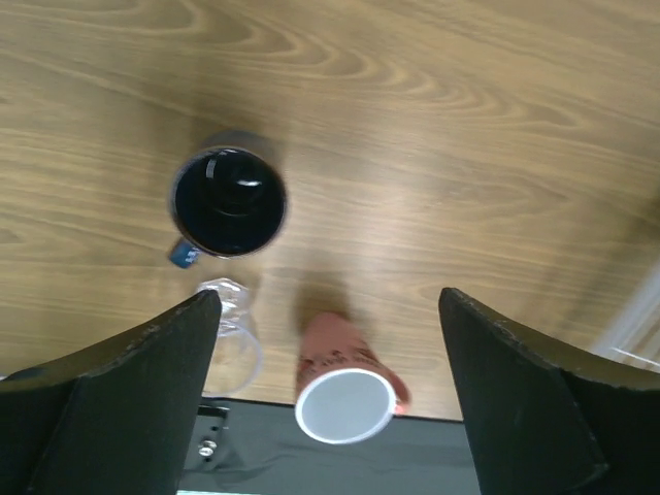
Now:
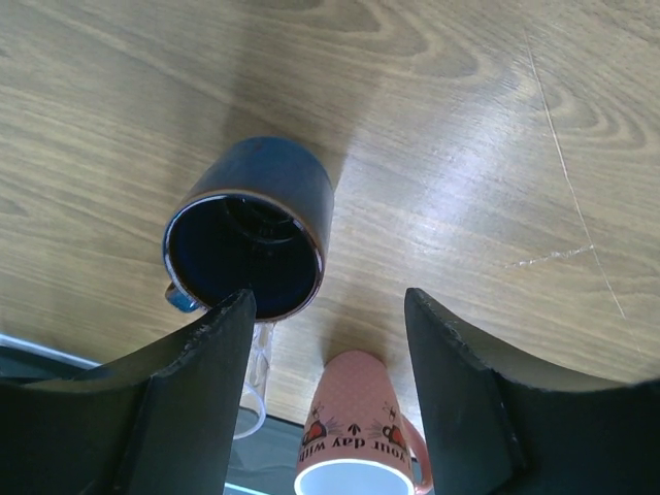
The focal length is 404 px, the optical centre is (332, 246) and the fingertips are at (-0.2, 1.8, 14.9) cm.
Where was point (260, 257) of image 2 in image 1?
[232, 220]
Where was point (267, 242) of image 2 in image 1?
[234, 215]
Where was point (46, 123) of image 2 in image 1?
[42, 154]
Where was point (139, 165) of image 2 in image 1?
[123, 177]
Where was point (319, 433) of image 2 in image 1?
[308, 364]
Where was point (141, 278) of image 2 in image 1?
[130, 283]
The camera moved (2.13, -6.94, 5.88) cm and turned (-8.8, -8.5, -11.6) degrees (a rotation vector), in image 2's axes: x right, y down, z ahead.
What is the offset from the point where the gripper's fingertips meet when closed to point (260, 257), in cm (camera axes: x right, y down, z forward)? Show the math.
Same point in image 1: (232, 220)
Lens distortion: small
Without the rotation = (232, 220) rotated by (8.8, 8.5, 11.6) degrees = (305, 145)
Shift in y = 145 - 257 = -112 px
Pixels from centre = 145 - 246 = -101 px
Depth = (focal length * move down - pixels from centre * move ahead) / shift = (404 * (-6.94) - (-101) * 5.88) / (-112) = (-2803.76 - (-593.88)) / (-112) = -2209.88 / (-112) = 19.7 cm
Right of the camera = (x - centre x) * depth / focal length = (260 - 332) * 19.7 / 404 = -3.5 cm
Down from the camera = (y - centre y) * depth / focal length = (257 - 246) * 19.7 / 404 = 0.5 cm
Offset = (right, down, depth) - fingertips = (-3.5, 0.5, 19.7) - (-0.2, 1.8, 14.9) = (-3.3, -1.3, 4.8) cm
Between the fingers? no
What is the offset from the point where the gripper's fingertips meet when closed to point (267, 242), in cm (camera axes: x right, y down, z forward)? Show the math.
Same point in image 1: (234, 215)
Lens distortion: small
Without the rotation = (234, 215) rotated by (8.8, 8.5, 11.6) degrees = (308, 140)
Shift in y = 140 - 242 = -102 px
Pixels from centre = 140 - 246 = -106 px
Depth = (focal length * move down - pixels from centre * move ahead) / shift = (404 * (-6.94) - (-106) * 5.88) / (-102) = (-2803.76 - (-623.28)) / (-102) = -2180.48 / (-102) = 21.4 cm
Right of the camera = (x - centre x) * depth / focal length = (267 - 332) * 21.4 / 404 = -3.4 cm
Down from the camera = (y - centre y) * depth / focal length = (242 - 246) * 21.4 / 404 = -0.2 cm
Offset = (right, down, depth) - fingertips = (-3.4, -0.2, 21.4) - (-0.2, 1.8, 14.9) = (-3.2, -2.0, 6.5) cm
Between the fingers? no
